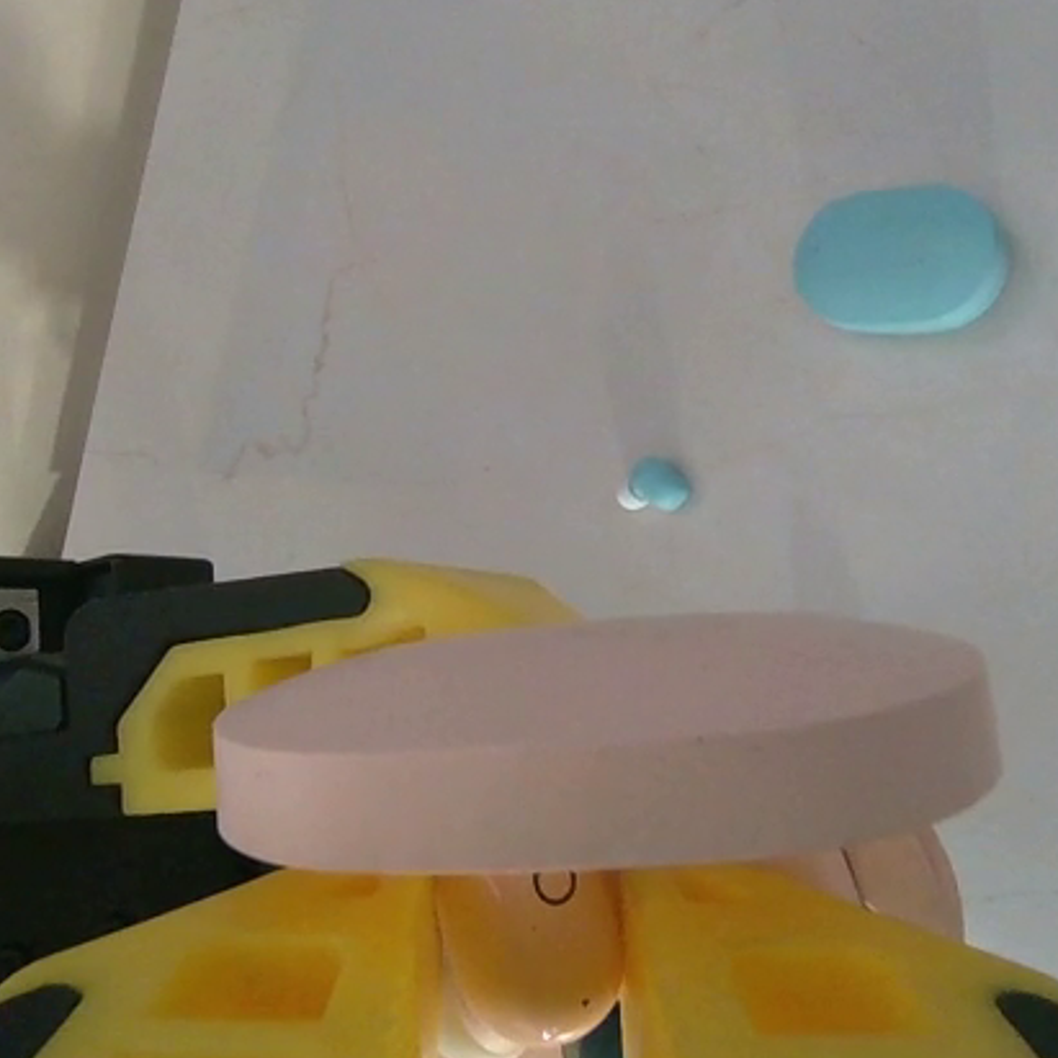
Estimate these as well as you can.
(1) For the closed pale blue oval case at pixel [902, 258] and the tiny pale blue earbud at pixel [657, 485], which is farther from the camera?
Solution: The tiny pale blue earbud
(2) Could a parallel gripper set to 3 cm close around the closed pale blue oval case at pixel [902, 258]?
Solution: Nope
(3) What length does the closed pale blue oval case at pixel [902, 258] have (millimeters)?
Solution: 60 mm
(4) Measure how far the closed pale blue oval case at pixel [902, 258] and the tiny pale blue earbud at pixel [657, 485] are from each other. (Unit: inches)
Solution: 4.4 in
